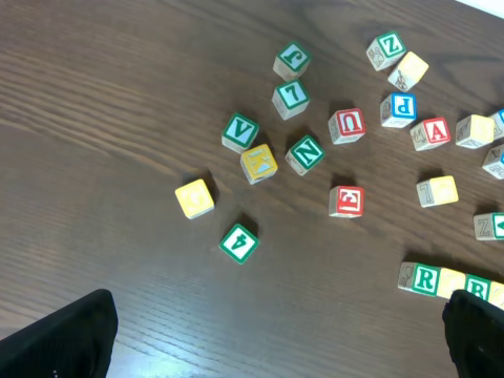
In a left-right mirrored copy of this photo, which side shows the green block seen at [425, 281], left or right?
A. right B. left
B. left
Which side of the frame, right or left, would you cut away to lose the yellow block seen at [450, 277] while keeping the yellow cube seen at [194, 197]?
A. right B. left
A. right
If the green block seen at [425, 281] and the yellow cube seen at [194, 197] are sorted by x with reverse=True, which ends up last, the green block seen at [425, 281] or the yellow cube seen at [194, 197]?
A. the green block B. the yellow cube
B. the yellow cube
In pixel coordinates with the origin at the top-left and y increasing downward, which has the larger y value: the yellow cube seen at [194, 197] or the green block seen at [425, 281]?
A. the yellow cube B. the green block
B. the green block
